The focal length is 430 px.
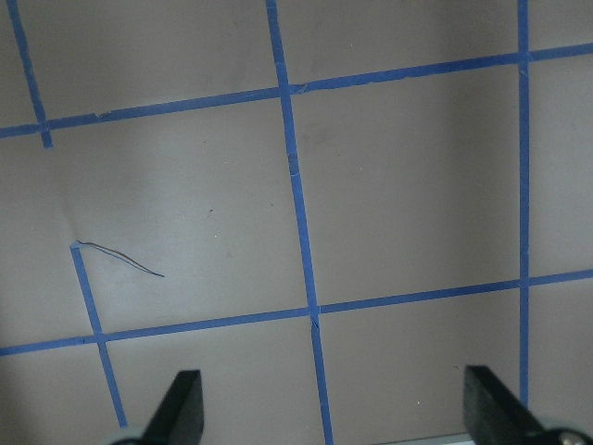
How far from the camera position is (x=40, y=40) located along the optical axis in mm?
415

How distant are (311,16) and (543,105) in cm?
24.9

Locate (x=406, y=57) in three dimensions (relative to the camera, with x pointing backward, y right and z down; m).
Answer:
(-0.423, 0.106, -0.163)

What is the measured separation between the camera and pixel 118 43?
416 mm

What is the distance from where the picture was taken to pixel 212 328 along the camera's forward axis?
19.40 inches

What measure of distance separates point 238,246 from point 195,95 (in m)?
0.161

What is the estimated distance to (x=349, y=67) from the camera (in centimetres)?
42.5

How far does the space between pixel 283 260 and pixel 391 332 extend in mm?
152

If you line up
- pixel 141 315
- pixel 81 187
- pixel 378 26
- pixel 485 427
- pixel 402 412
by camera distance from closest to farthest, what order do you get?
pixel 485 427, pixel 378 26, pixel 81 187, pixel 141 315, pixel 402 412

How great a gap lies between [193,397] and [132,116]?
366 mm

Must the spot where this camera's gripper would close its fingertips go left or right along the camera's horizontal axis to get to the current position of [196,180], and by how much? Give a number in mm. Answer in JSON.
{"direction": "left", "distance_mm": 118}

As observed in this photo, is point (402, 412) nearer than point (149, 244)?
No

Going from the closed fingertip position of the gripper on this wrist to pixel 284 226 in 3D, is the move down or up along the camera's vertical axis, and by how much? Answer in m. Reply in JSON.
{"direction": "up", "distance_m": 0.053}

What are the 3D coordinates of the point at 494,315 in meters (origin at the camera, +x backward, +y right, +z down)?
(-0.493, 0.224, 0.107)

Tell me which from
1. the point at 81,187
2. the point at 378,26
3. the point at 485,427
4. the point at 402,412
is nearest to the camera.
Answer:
the point at 485,427

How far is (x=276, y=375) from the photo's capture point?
509 mm

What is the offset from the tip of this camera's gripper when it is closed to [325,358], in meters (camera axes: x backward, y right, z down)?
(-0.344, 0.020, 0.101)

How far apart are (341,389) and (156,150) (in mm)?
345

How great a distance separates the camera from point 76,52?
0.418 meters

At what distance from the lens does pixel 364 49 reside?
0.421 m

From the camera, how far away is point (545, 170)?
452 millimetres

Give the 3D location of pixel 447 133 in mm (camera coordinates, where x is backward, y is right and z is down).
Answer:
(-442, 152, -92)

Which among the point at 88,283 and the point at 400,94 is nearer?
the point at 400,94

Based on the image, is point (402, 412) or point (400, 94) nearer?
point (400, 94)

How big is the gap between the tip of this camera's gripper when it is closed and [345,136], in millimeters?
318

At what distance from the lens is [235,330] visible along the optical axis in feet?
1.619

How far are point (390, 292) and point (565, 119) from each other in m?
0.255
